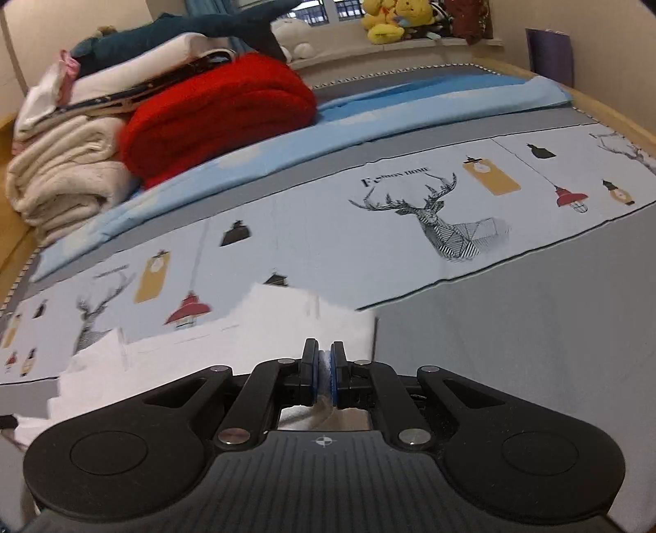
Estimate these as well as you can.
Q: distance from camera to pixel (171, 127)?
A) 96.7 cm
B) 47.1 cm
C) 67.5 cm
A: C) 67.5 cm
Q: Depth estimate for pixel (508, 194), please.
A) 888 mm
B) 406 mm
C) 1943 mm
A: B) 406 mm
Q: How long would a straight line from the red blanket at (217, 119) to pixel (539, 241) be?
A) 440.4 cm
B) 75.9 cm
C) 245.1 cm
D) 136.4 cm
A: B) 75.9 cm
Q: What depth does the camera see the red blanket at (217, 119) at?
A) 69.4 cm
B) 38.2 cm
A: A) 69.4 cm
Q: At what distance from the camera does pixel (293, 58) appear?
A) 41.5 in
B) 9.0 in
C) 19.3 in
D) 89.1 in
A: A) 41.5 in
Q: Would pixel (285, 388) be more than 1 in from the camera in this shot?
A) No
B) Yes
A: B) Yes
